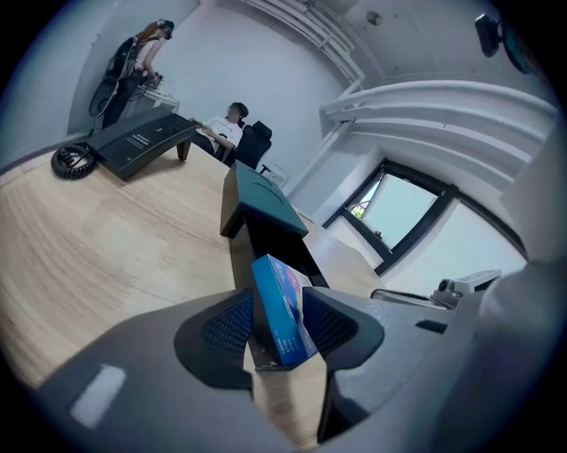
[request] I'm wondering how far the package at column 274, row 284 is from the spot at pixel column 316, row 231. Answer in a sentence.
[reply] Measured in 3D, the distance from the spot at pixel column 316, row 231 to the package at column 274, row 284 is 526mm.
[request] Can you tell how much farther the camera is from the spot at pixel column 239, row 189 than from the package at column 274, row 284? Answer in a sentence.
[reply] The depth offset of the spot at pixel column 239, row 189 relative to the package at column 274, row 284 is 100mm.
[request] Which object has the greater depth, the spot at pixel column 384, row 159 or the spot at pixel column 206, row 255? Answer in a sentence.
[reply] Of the pair the spot at pixel column 384, row 159 and the spot at pixel column 206, row 255, the one farther out is the spot at pixel column 384, row 159.
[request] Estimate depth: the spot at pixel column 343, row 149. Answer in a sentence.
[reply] Along the camera's viewing axis, the spot at pixel column 343, row 149 is 1775mm out.
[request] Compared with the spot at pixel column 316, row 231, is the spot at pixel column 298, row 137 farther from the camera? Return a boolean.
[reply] True
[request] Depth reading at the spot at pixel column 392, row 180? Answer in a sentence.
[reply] The estimated depth of the spot at pixel column 392, row 180 from the camera is 1365mm.
